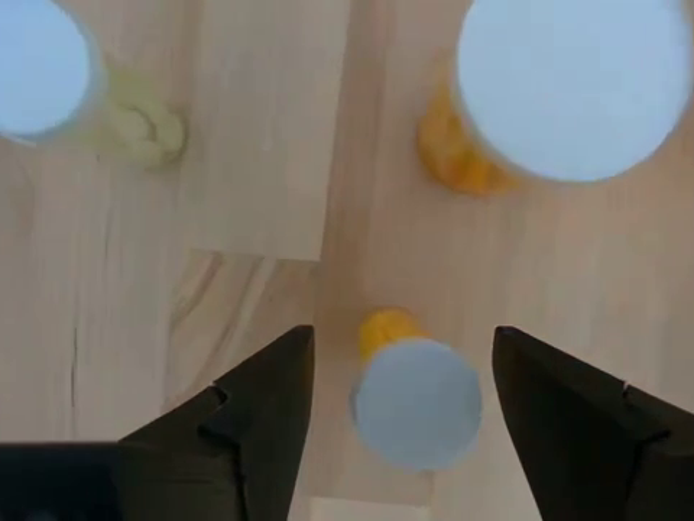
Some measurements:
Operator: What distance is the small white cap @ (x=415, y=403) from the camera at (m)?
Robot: 0.094 meters
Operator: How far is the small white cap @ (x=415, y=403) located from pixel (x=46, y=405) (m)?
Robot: 0.128 meters
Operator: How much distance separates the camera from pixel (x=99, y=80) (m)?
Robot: 0.094 meters
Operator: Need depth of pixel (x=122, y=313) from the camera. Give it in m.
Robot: 0.153 meters
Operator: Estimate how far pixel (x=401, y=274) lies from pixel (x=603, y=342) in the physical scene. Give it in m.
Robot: 0.073 meters
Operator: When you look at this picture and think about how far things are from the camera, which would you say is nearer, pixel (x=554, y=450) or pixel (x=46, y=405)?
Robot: pixel (x=554, y=450)
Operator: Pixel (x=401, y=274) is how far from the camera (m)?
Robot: 0.153 meters
